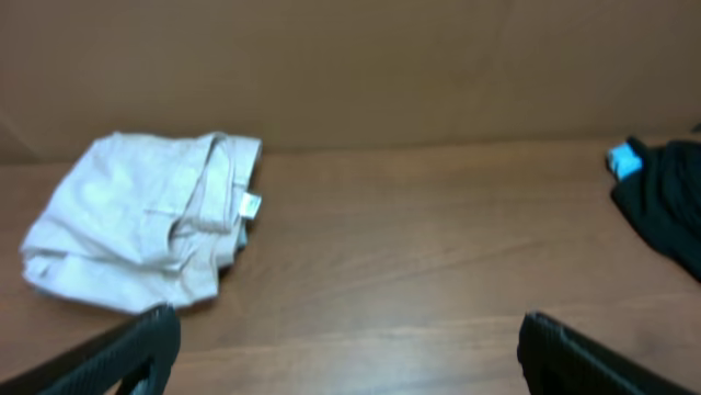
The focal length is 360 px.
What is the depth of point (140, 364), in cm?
7.9
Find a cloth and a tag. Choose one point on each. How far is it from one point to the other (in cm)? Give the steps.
Cloth: pixel (133, 239), depth ≈ 45.9 cm
Tag: pixel (249, 206), depth ≈ 54.8 cm
Difference in the image plane ≈ 13.3 cm
Depth difference = 54.8 − 45.9 = 8.9 cm
Distance = √(difference in the image plane² + depth difference²) = √(13.3² + 8.9²) = 16.0 cm
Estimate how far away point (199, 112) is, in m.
0.620
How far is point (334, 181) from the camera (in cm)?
67.6
